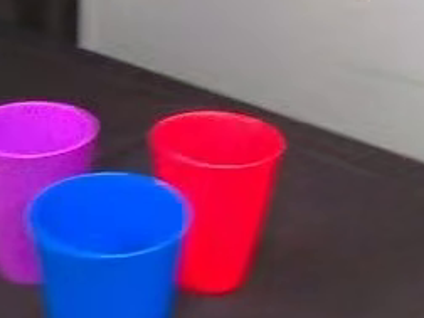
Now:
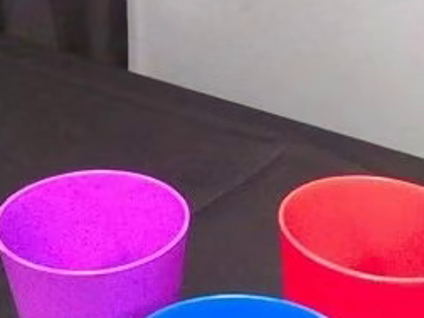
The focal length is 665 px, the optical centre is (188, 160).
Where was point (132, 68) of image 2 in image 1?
[82, 44]
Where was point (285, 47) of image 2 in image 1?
[216, 32]
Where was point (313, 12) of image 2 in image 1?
[240, 3]
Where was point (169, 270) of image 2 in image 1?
[78, 160]
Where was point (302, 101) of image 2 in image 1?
[229, 80]
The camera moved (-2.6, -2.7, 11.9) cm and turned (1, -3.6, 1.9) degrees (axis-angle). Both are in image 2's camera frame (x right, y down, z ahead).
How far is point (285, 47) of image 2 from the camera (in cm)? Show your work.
Same point in image 1: (216, 32)
Lens distortion: small
Without the rotation = (216, 32) rotated by (-1, 3.6, -1.9) degrees = (254, 42)
Shift in x = 254 − 285 = -31 px
Pixels from centre = 254 − 188 = 66 px
Depth = (focal length × move right − pixels from centre × move ahead) ÷ shift = (665 × (-2.6) − 66 × 11.9) ÷ (-31) = (-1729 − 785.4) ÷ (-31) = -2514.4 ÷ (-31) = 81.1 cm
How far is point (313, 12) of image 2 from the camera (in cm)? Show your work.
Same point in image 1: (240, 3)
Lens distortion: small
Without the rotation = (240, 3) rotated by (-1, 3.6, -1.9) degrees = (277, 12)
Shift in x = 277 − 313 = -36 px
Pixels from centre = 277 − 188 = 89 px
Depth = (focal length × move right − pixels from centre × move ahead) ÷ shift = (665 × (-2.6) − 89 × 11.9) ÷ (-36) = (-1729 − 1059.1) ÷ (-36) = -2788.1 ÷ (-36) = 77.4 cm
